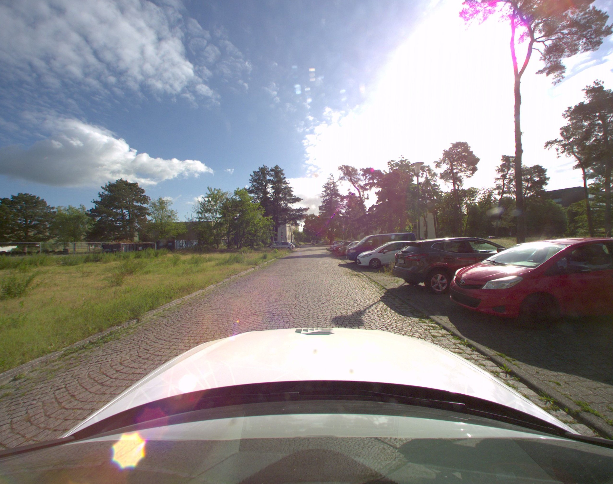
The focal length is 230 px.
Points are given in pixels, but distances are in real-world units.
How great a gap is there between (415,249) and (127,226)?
6831 cm

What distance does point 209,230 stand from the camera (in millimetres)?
35241

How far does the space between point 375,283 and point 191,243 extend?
33519mm

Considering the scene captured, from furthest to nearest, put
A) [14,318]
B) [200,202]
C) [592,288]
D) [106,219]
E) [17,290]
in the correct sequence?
1. [106,219]
2. [200,202]
3. [17,290]
4. [14,318]
5. [592,288]

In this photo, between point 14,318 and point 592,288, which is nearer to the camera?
point 592,288

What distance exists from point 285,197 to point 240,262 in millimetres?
47426

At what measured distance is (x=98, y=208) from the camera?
5380cm

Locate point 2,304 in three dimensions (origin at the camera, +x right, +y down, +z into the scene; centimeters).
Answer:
(-831, 169, 651)

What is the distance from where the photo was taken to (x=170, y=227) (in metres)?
62.9

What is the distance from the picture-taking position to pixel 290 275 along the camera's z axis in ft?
35.1

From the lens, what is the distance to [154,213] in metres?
60.5

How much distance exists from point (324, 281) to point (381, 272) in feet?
12.5

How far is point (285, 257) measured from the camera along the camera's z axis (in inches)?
899

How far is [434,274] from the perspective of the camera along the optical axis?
6496 mm

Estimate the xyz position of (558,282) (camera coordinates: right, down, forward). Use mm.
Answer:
(4301, 676, 3862)

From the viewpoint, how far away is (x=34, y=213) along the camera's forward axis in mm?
65745

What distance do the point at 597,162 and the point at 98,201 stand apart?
97.4 m

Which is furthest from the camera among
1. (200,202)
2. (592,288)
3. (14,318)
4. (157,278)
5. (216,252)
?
(200,202)

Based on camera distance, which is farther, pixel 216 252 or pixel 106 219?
pixel 106 219

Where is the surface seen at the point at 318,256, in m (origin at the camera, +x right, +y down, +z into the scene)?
(1.15, 1.41, 22.32)

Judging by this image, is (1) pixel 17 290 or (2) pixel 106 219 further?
(2) pixel 106 219

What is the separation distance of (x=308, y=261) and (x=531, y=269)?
1416cm

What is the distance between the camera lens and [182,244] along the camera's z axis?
32.7m
